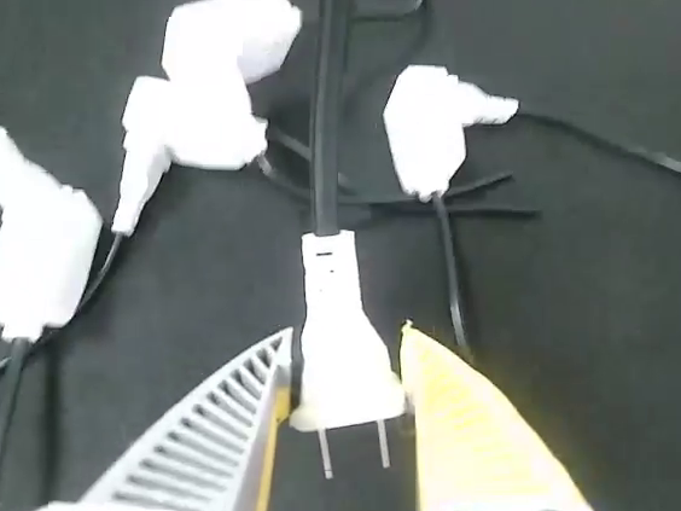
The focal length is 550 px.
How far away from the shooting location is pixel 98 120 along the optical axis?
25.6 centimetres

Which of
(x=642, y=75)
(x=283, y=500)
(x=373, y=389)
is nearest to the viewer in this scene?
(x=373, y=389)

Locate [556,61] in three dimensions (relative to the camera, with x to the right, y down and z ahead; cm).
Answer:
(11.3, -10.2, 29.0)

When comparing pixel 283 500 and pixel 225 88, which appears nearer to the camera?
pixel 283 500

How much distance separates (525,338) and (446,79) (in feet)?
0.383

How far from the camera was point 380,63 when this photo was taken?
0.924 ft

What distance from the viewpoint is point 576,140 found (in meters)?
0.268

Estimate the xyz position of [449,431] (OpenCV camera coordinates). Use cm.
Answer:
(1.9, 3.1, 9.6)

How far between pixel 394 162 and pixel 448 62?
0.070 metres

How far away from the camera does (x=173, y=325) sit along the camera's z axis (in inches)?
8.51

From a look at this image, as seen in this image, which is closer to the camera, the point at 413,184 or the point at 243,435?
the point at 243,435

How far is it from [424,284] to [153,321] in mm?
110

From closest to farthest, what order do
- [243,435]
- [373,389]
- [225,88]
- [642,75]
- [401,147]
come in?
[243,435], [373,389], [225,88], [401,147], [642,75]

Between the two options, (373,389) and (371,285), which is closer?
(373,389)

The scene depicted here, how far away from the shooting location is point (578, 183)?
25.8 cm

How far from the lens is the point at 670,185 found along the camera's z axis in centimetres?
26.0

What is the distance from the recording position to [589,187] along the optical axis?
0.257 m

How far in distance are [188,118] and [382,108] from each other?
94mm

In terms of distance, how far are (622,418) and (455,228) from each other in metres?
0.100

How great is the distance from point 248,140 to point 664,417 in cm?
19.9

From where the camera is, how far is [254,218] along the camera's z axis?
0.239 m

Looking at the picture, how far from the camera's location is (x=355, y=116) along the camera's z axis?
0.266 meters

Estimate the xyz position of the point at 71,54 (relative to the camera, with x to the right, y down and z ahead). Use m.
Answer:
(-0.131, -0.098, 0.271)
